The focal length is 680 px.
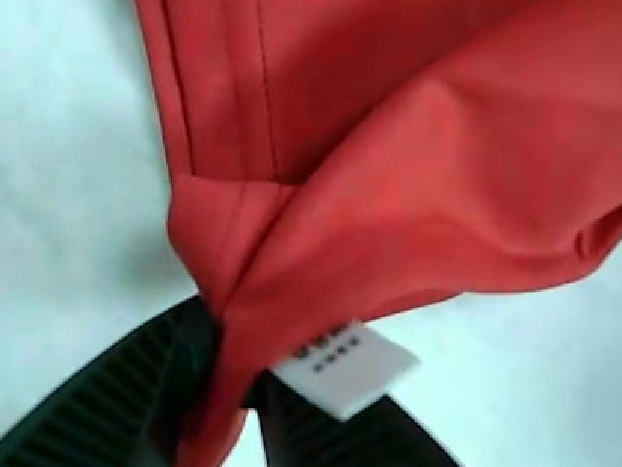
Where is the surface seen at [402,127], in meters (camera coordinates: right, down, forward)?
(0.018, -0.021, 0.134)

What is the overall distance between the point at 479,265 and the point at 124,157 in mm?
81

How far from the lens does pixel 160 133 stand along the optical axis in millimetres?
152

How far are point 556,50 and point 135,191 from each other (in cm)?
9.4

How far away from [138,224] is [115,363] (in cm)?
5.5

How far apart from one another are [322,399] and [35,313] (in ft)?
0.307

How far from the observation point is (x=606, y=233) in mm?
146

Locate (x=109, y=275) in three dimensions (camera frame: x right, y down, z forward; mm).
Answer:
(-49, 10, 162)

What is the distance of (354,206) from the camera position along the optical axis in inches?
5.31

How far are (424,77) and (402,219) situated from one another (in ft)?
0.092

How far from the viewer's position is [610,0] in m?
0.134

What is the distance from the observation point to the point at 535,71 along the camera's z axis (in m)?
0.135

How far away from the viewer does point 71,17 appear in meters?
0.145

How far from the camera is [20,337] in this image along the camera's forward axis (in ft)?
0.548

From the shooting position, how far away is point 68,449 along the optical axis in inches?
3.53

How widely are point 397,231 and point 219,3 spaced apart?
0.193 ft

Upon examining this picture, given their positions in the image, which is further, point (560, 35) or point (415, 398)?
point (415, 398)

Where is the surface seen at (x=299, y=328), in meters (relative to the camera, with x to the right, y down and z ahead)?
(-0.002, 0.017, 0.119)

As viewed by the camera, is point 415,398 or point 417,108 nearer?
point 417,108

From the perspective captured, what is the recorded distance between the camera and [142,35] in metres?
0.145
